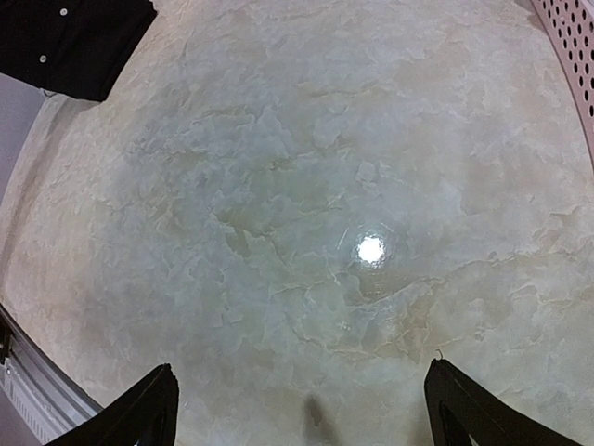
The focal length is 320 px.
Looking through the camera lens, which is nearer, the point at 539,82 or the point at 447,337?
the point at 447,337

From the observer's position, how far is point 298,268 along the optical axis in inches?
8.85

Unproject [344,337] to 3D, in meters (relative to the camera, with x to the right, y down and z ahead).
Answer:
(0.031, 0.077, 0.199)

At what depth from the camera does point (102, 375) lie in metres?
0.26

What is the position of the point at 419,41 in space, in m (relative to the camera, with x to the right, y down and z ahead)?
(0.114, -0.170, 0.250)

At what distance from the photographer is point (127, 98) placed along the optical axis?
380 millimetres

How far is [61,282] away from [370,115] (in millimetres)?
399

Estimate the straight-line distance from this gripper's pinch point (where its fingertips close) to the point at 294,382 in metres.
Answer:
0.12

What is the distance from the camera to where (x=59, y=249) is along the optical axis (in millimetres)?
336

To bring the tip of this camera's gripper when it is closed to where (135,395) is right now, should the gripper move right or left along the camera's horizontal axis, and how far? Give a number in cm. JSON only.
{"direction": "left", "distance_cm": 4.6}

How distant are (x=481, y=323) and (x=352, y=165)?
146 millimetres

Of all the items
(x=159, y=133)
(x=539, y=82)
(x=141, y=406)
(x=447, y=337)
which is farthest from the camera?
(x=159, y=133)

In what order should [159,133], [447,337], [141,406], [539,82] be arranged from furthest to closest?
[159,133] → [539,82] → [447,337] → [141,406]

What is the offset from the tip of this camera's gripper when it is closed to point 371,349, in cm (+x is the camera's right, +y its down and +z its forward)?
(4.6, 3.0, 9.8)

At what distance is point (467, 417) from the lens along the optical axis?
65 millimetres

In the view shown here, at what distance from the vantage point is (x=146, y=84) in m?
0.37

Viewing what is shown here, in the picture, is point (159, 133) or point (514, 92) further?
point (159, 133)

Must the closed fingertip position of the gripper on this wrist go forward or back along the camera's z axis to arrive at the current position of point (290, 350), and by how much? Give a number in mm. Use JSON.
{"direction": "forward", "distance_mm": 115}

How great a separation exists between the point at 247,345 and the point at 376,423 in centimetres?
10.7

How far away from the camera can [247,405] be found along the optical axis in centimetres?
20.5

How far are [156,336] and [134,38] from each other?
0.48 m

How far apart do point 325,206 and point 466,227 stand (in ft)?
0.34

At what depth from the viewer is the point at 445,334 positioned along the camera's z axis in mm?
179

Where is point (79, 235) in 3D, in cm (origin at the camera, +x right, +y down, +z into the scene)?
(-27.0, 1.7, 32.6)

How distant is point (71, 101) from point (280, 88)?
46.2 centimetres

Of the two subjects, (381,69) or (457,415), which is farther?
(381,69)

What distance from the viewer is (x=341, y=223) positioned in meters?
0.23
